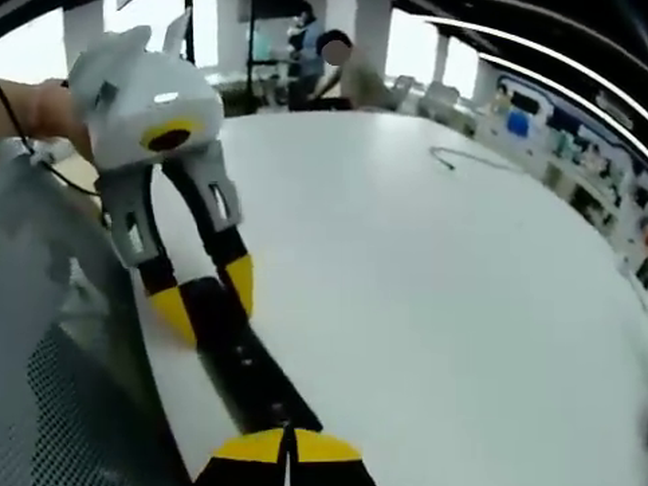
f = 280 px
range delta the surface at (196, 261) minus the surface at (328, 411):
90 mm
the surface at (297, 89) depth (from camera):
2129 mm
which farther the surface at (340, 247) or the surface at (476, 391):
The surface at (340, 247)
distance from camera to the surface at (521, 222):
452 mm
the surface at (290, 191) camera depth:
377 mm
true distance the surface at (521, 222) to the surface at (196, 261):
545 mm
